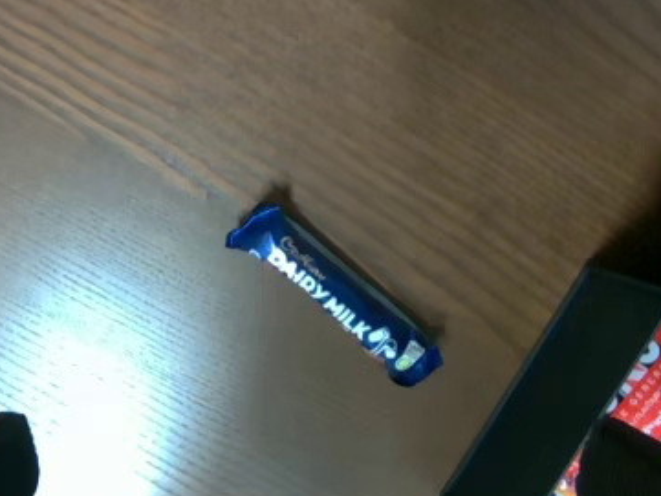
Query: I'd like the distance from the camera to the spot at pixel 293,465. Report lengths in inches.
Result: 15in.
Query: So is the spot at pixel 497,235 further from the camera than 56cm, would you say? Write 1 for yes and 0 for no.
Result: 0
